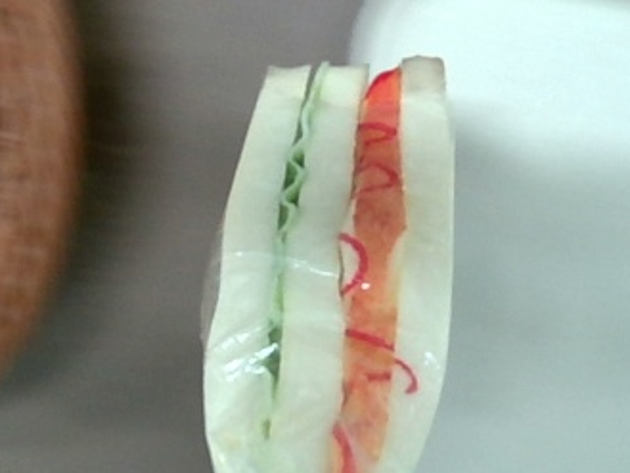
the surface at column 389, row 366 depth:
13.8 centimetres
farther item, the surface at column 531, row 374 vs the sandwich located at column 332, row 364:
The surface at column 531, row 374
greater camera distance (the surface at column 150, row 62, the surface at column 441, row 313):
The surface at column 150, row 62
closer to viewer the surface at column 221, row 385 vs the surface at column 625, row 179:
The surface at column 221, row 385
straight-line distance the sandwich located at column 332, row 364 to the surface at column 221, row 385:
2.1 centimetres
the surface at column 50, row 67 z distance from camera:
22.8 centimetres
